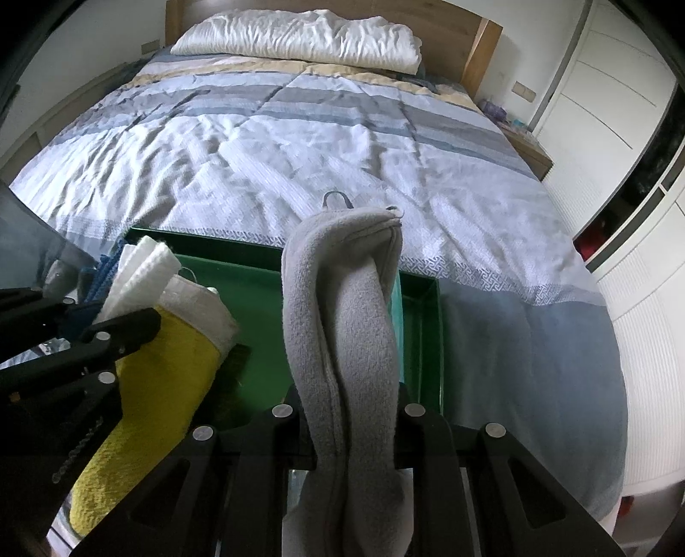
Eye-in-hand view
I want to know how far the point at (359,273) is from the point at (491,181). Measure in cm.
About 43.6 cm.

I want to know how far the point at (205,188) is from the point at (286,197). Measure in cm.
About 10.7 cm.

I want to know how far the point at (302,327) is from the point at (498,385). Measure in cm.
About 20.3 cm.

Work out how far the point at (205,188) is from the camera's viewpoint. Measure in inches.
Around 10.8 in.

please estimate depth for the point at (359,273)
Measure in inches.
Around 4.0 in.

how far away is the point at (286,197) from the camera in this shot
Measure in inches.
Roughly 11.0 in from the viewpoint.

